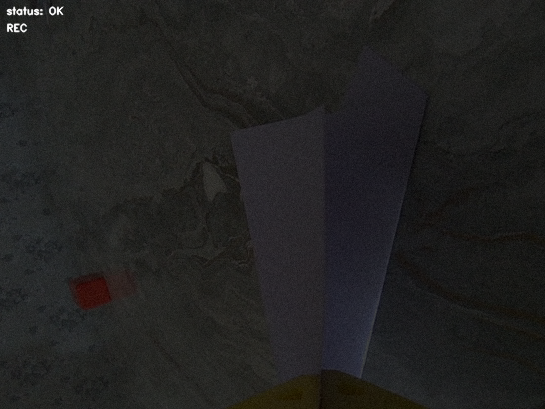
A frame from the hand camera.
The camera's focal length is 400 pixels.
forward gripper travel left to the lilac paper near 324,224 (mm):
32
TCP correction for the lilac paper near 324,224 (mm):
2 right, 30 up
